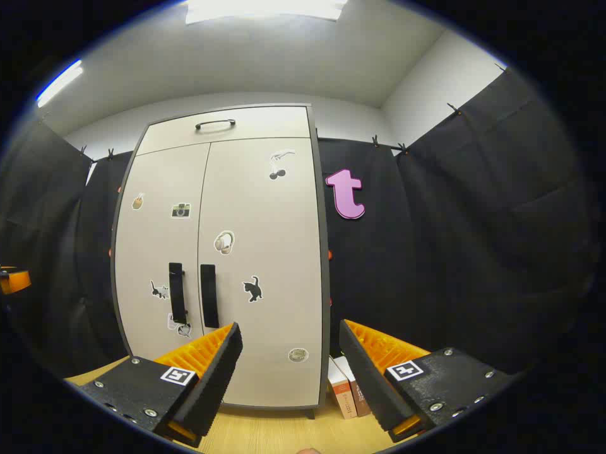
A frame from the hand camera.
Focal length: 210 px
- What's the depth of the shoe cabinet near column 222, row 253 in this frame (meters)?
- About 0.406 meters from the camera.
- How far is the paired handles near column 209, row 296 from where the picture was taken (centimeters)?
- That's 35.3 centimeters.
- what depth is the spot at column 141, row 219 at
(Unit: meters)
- Maybe 0.398 meters.
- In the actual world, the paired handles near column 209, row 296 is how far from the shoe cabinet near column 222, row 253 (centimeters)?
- They're about 11.1 centimeters apart.
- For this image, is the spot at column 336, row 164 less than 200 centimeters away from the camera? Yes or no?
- Yes.
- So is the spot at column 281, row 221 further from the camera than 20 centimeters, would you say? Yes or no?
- Yes.
